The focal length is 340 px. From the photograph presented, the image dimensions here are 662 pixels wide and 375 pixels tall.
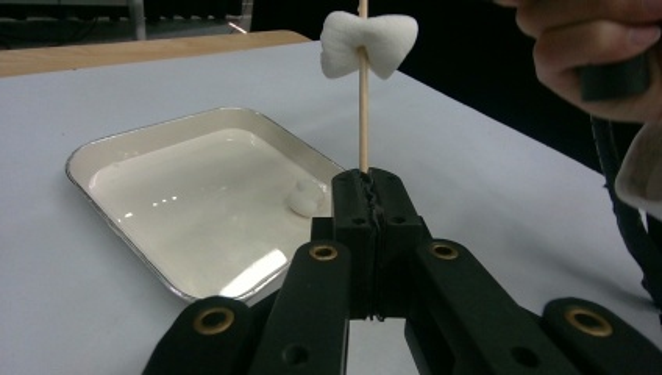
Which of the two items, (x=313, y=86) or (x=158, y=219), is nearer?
(x=158, y=219)

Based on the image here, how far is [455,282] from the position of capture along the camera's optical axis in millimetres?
64

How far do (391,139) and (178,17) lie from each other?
2.232 meters

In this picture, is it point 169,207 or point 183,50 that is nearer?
point 169,207

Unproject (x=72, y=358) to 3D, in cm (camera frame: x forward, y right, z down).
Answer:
(14.2, -10.9, 7.2)

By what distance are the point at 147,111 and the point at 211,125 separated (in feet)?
0.194

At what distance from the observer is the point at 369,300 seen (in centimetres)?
8.3

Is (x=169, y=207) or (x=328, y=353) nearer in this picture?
(x=328, y=353)

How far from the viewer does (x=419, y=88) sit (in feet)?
1.673

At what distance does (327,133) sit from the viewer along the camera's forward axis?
13.25 inches

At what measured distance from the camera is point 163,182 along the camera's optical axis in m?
0.230

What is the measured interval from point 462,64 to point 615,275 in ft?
2.029

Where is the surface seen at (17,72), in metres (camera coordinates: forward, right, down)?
(0.316, -0.294, -0.108)

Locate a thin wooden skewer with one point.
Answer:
(361, 117)

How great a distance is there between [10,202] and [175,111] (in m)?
0.140

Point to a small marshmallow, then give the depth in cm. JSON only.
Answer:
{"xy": [305, 200], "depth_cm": 24.3}

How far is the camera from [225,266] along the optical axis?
0.193m

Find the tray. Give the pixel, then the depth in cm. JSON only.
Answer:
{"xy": [141, 141], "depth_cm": 24.0}

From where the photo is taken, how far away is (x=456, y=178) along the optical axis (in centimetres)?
33.5

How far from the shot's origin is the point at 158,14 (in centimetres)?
196.9
